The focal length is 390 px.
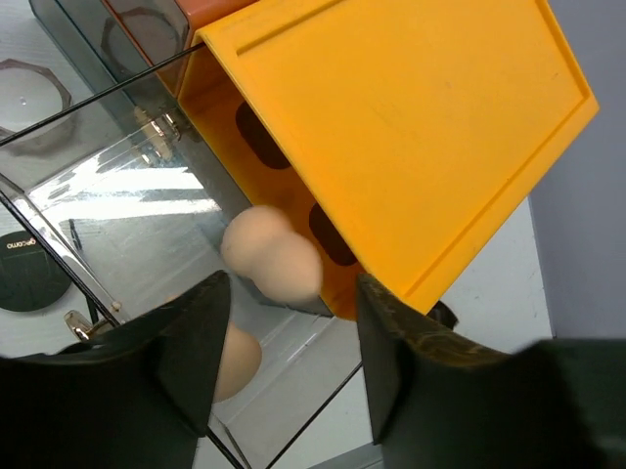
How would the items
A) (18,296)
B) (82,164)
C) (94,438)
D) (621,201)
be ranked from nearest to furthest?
(94,438) → (18,296) → (82,164) → (621,201)

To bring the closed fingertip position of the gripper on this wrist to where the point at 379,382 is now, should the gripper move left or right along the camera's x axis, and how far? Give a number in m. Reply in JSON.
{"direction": "right", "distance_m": 0.024}

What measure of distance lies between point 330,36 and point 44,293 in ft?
0.911

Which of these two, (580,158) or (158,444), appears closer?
(158,444)

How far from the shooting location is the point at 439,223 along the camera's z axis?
0.654 ft

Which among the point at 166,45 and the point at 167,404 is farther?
the point at 166,45

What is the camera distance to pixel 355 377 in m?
0.432

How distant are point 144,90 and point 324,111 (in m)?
0.133

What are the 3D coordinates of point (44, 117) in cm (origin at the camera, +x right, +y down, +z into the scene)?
(-21.0, -9.7, 30.5)

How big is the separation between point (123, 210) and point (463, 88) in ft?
0.960

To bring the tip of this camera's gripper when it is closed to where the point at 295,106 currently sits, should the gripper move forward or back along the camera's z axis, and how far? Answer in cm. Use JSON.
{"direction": "forward", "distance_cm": 2.0}

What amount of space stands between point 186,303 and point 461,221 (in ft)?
0.513

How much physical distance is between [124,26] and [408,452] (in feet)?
0.763

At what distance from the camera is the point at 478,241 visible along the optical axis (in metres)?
0.207

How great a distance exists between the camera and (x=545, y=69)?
9.97 inches

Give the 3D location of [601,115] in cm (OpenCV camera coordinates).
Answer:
(42.1, -17.5, 54.1)

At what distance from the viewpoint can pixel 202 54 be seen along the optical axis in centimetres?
16.8

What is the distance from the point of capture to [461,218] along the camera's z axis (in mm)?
207

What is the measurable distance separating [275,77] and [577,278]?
24.80 inches

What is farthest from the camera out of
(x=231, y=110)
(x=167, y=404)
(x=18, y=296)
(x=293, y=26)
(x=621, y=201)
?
(x=621, y=201)

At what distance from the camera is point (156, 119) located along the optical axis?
9.49 inches

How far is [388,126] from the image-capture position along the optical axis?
192 millimetres

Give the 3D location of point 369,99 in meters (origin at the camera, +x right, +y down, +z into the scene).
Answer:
(0.031, -0.068, 0.188)

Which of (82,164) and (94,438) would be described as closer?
(94,438)

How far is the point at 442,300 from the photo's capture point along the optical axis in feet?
1.640

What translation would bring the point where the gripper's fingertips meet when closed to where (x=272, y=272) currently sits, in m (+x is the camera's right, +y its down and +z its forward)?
(-0.010, -0.001, 0.026)

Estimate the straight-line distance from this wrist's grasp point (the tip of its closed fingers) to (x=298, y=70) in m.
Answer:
0.095
